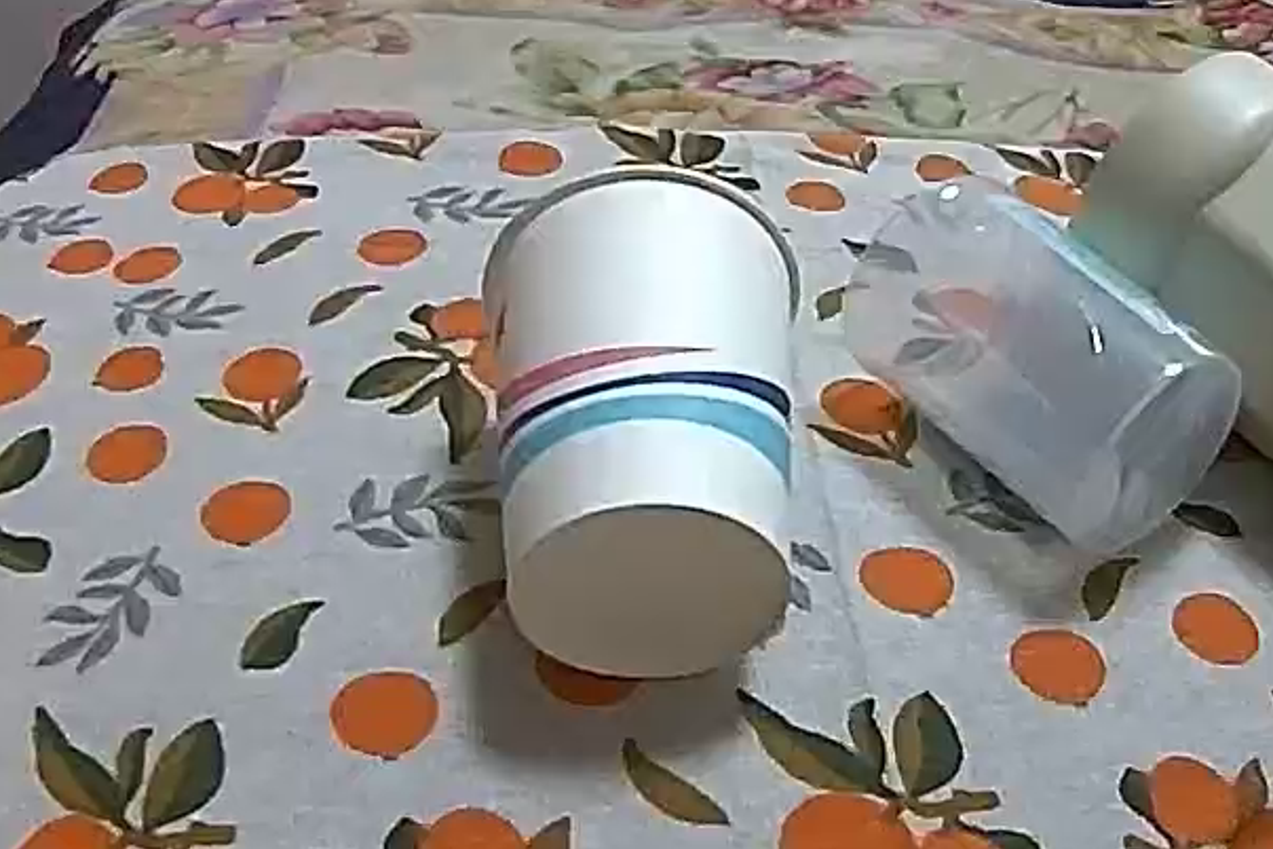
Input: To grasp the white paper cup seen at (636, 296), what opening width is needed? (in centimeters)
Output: 5.4 centimeters
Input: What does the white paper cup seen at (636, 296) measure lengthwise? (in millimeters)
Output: I'd say 103 millimeters.
